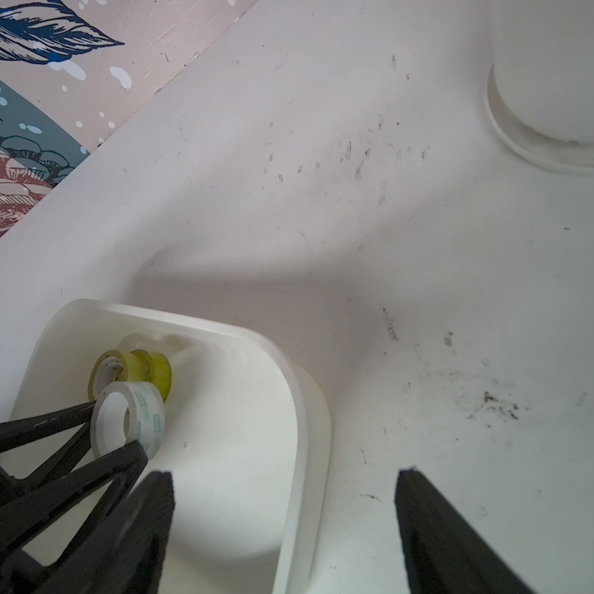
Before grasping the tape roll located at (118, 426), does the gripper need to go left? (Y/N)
Y

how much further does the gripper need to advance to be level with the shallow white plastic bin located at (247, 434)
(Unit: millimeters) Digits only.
104

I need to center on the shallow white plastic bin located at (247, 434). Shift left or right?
left

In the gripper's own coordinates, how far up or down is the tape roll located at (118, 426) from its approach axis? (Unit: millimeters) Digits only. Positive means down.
66

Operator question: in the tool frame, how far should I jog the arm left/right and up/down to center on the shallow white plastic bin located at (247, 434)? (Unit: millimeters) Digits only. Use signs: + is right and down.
[-24, 96]

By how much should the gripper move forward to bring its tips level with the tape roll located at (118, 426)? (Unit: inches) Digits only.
3.2

